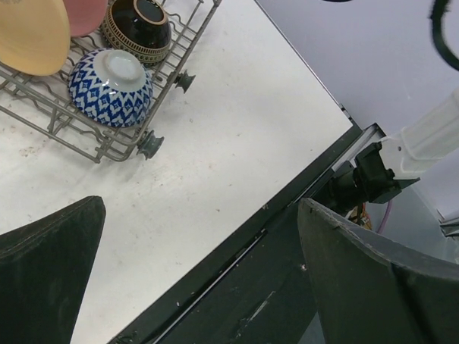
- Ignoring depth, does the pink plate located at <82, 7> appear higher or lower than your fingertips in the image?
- The pink plate located at <82, 7> is higher in the image.
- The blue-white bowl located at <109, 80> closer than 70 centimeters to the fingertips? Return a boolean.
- True
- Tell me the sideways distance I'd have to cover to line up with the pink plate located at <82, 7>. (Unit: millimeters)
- 160 millimeters left or so.
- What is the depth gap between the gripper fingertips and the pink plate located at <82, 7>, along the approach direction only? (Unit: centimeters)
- 32.8 centimeters in the pointing direction.
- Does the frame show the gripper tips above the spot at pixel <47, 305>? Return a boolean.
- True.
